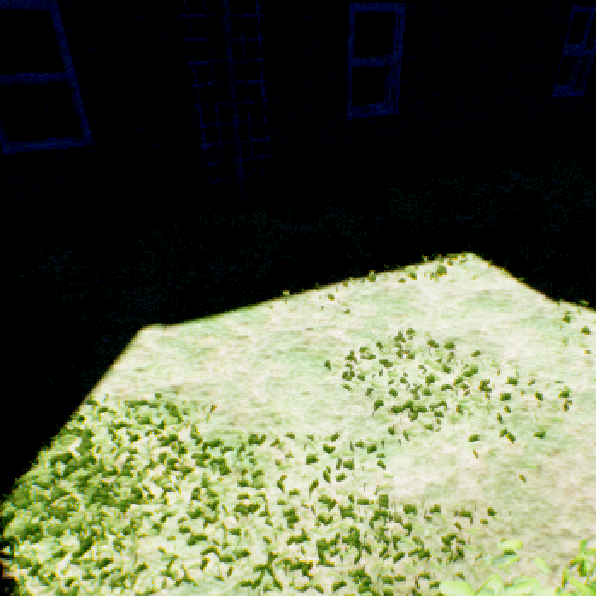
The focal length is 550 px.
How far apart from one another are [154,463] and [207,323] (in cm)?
211

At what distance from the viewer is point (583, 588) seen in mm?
1397

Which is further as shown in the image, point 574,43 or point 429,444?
point 574,43

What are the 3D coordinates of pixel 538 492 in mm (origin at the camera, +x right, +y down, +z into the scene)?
(1951, 1586, 4040)

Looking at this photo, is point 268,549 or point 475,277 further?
point 475,277

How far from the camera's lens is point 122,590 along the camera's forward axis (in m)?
3.46

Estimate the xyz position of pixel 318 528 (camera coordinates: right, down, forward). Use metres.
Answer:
(0.14, 1.72, 3.86)

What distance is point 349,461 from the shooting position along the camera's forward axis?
4333 millimetres

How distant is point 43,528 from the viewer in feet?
13.1

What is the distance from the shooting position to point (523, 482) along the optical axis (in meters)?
4.14

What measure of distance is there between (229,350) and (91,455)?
1764 mm

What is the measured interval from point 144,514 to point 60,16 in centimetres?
611

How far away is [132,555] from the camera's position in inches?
148

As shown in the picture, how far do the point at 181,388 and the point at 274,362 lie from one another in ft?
3.06

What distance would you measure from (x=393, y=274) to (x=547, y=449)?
134 inches

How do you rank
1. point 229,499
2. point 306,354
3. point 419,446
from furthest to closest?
point 306,354 > point 419,446 > point 229,499

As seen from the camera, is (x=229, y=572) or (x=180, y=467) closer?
(x=229, y=572)

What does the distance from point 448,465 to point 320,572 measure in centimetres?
146

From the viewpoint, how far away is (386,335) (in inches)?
239

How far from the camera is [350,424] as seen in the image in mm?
4823

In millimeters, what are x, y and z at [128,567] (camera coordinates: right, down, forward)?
(-1153, 1861, 3676)

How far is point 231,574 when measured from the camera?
141 inches

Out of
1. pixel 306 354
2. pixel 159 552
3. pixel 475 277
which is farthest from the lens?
pixel 475 277
